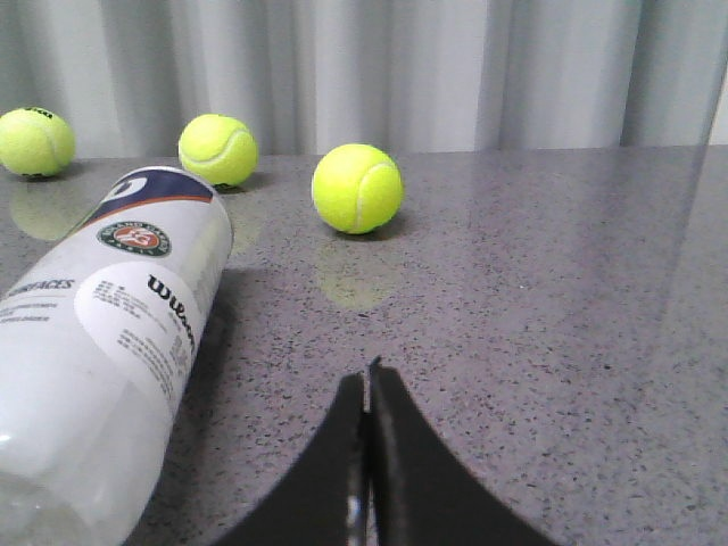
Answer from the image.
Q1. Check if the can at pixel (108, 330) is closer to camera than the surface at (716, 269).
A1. yes

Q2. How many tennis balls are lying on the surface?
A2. There are three tennis balls on the surface.

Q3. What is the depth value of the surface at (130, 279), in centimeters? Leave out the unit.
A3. 21

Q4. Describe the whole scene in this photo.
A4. Bright yellow-green tennis balls rest on a speckled, shiny surface in front of pale, vertically folded material. A white Wilson tube lies on its side at the left, and a dark, pointed object juts in from the bottom edge.

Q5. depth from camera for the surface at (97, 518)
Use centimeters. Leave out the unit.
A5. 14

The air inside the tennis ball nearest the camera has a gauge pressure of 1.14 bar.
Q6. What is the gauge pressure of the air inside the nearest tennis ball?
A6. The gauge pressure inside the nearest tennis ball is 1.14 bar.

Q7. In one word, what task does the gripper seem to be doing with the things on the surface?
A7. Collecting

